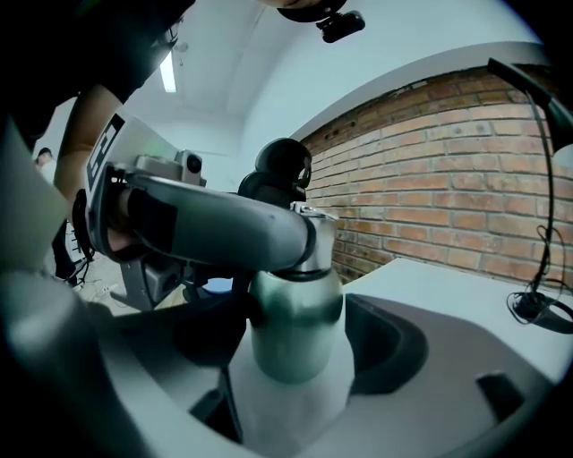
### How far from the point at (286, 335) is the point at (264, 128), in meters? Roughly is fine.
1.78 meters

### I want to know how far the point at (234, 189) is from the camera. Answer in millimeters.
2787 millimeters

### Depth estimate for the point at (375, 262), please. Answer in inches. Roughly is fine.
20 inches

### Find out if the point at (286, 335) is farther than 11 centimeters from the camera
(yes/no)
no

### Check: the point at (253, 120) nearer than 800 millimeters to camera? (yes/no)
no

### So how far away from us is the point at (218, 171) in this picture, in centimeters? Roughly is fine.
261 centimeters

